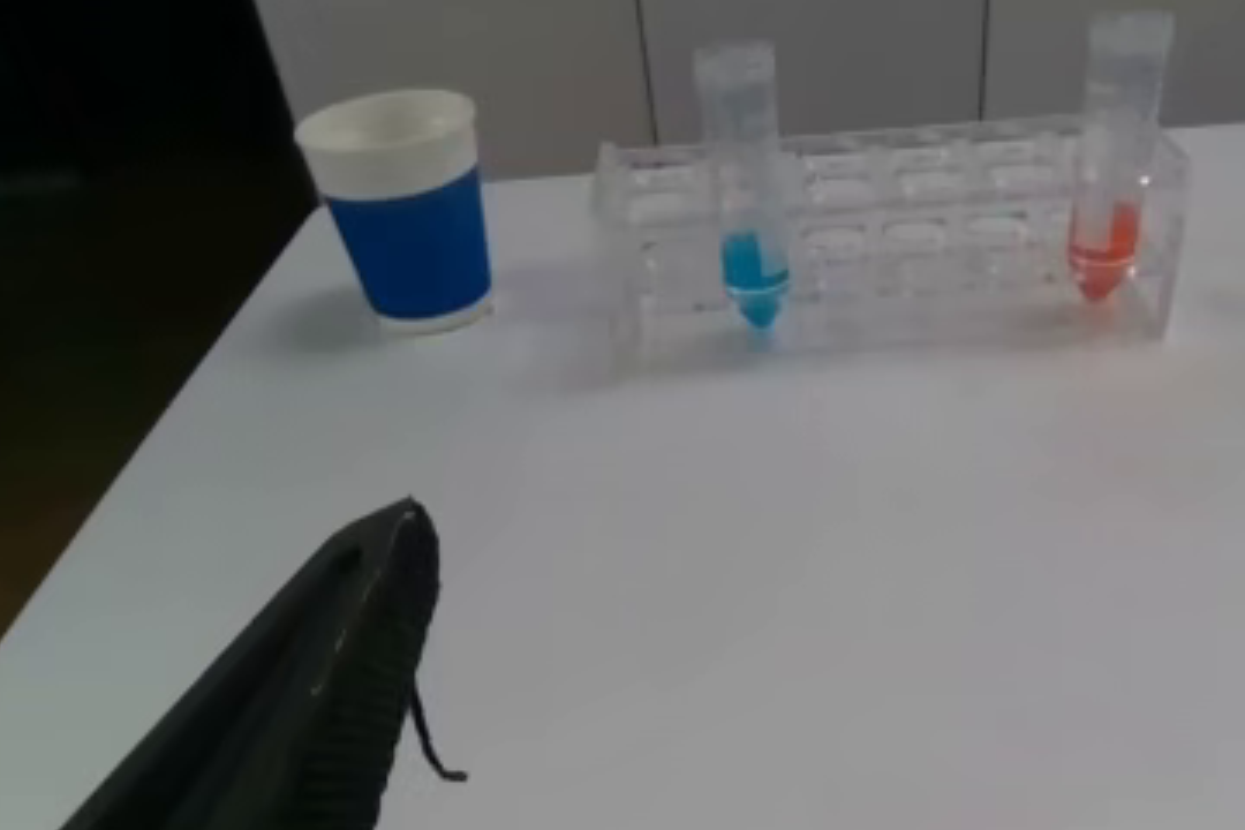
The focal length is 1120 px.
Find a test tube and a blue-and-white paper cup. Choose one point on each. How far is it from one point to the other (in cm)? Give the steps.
Test tube: at (731, 63), depth: about 43.6 cm
Blue-and-white paper cup: at (409, 223), depth: about 48.6 cm
Gap in the image plane: about 14.9 cm
Depth gap = 48.6 - 43.6 = 5.0 cm
Straight-line distance = sqrt(gap in the image plane^2 + depth gap^2) = sqrt(14.9^2 + 5.0^2) = 15.7 cm
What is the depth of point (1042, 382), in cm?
45.6
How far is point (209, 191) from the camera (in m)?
2.848
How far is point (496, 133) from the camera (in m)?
1.298
